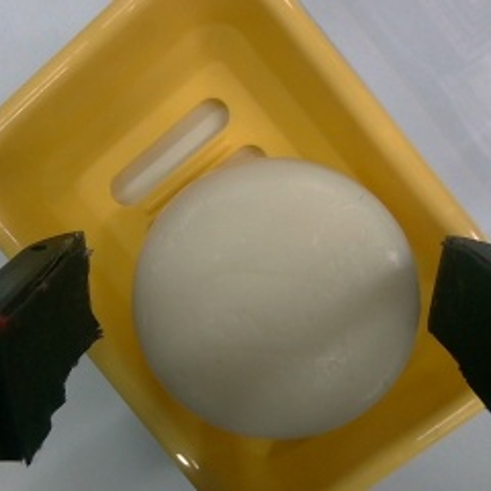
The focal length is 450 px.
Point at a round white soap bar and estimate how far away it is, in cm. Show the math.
Position in the image: (277, 295)
Edge pixels: (134, 298), (418, 298)
Apparent size = 418 − 134 = 284 px
True size ≈ 6.1 cm
Depth = focal length × true size ÷ apparent size = 450 × 6.1 ÷ 284 = 9.7 cm
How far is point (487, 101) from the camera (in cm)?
13.0
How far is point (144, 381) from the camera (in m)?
0.12
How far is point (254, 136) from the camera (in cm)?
12.8
